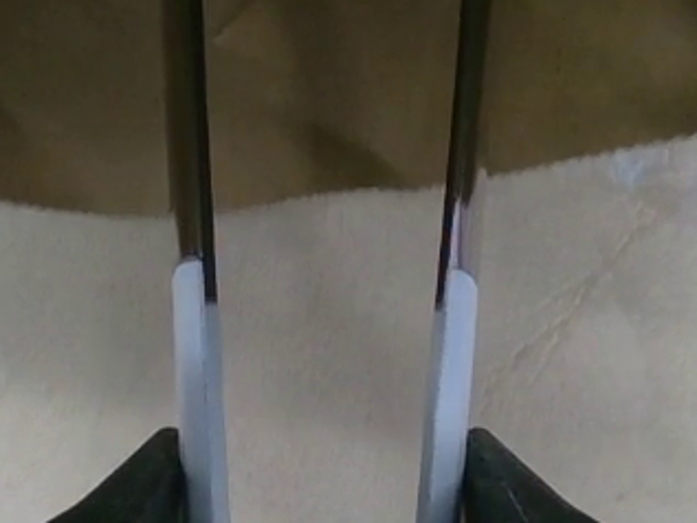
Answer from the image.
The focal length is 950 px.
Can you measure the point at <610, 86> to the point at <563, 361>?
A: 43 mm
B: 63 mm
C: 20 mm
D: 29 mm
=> B
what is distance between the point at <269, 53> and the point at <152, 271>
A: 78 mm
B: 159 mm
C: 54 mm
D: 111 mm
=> C
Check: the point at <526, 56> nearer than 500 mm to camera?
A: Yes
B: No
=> A
